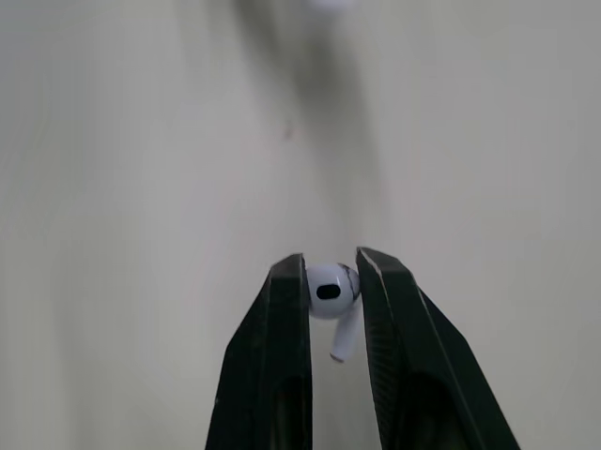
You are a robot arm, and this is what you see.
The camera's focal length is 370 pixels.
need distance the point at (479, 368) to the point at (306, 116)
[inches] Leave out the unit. 6.1
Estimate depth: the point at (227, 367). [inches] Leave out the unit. 2.5
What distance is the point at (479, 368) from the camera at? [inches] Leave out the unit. 2.5
